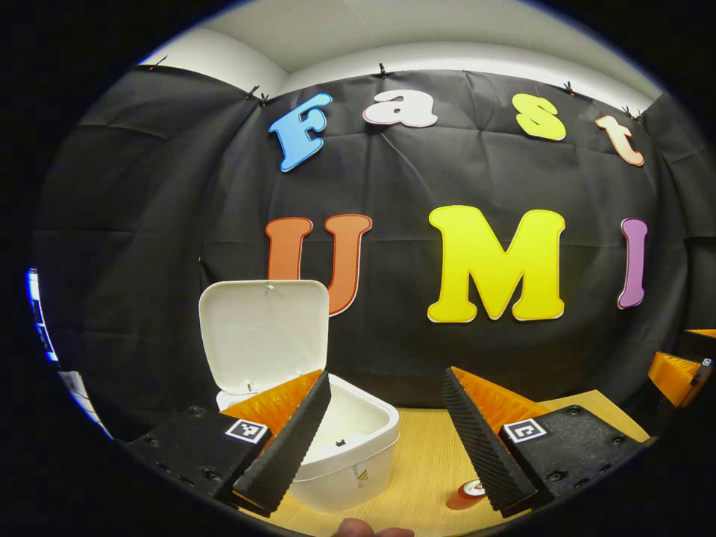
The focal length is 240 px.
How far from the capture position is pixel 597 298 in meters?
0.356

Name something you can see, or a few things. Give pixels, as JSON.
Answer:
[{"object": "white bin", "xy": [357, 447]}, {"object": "orange pop can", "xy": [468, 494]}]

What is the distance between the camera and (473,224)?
0.482 meters

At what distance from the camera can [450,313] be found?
48.6 centimetres

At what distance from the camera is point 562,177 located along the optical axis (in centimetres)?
42.1

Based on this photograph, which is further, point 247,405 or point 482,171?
point 482,171

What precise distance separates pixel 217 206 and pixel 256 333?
2.075ft

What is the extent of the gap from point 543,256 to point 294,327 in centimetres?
53.6

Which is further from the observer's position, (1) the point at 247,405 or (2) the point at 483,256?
(2) the point at 483,256

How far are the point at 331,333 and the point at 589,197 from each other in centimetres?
80.9

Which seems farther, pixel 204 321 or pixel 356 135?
pixel 356 135

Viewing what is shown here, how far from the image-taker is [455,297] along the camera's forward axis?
0.485m

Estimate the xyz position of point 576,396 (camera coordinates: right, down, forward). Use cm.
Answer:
(64.2, 44.5, 38.3)

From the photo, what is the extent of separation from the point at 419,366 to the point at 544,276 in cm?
38.3

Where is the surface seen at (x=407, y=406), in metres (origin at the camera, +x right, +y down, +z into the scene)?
(0.120, 0.427, 0.537)

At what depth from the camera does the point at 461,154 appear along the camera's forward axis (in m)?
0.513

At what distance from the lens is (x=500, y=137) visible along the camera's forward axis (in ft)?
1.590

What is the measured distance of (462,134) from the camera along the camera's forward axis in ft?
1.695
